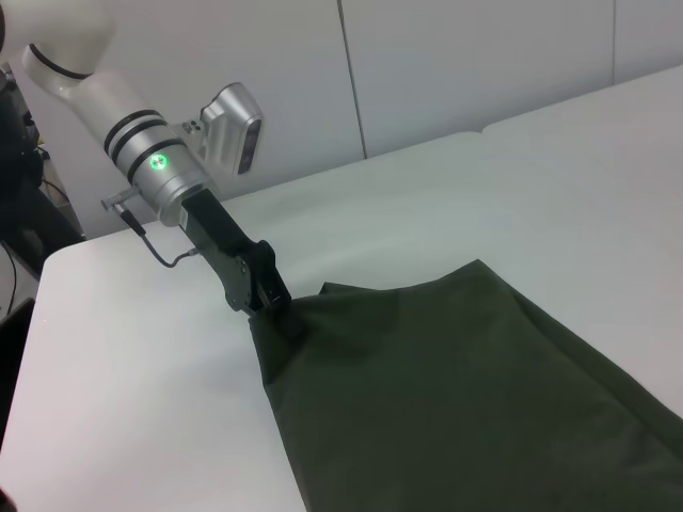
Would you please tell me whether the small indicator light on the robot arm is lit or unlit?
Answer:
Lit
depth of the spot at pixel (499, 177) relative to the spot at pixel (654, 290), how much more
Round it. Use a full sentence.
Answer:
The depth of the spot at pixel (499, 177) exceeds that of the spot at pixel (654, 290) by 24 cm.
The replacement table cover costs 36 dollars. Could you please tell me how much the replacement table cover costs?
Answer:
36 dollars
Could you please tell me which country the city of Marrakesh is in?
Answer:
Morocco
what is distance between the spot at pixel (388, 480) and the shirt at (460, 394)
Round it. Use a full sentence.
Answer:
The distance separating the spot at pixel (388, 480) and the shirt at (460, 394) is roughly 9 cm.
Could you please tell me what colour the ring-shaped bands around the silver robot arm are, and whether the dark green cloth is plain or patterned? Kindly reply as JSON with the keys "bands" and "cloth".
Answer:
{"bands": "black", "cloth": "plain"}
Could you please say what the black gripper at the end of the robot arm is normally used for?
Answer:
Grasping and holding objects
